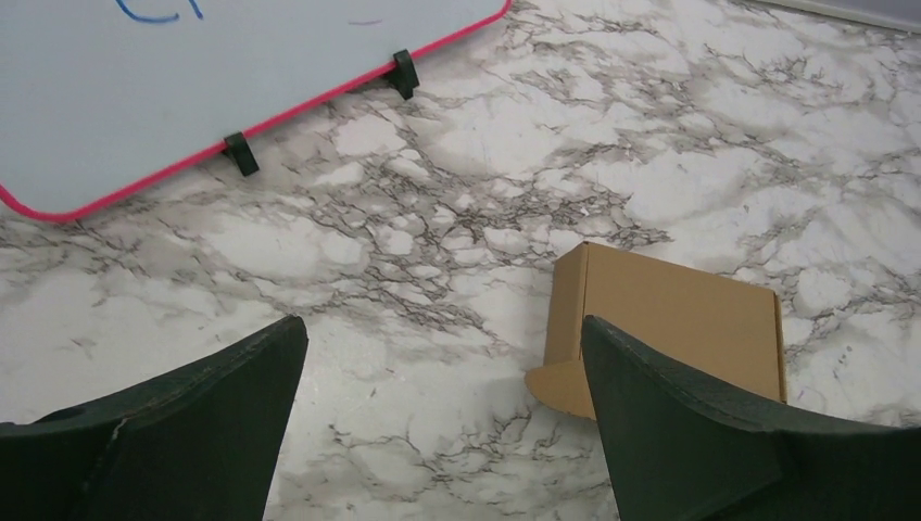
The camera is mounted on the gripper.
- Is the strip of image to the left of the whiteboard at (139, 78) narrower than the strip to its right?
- Yes.
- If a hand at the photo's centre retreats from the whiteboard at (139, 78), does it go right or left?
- Right.
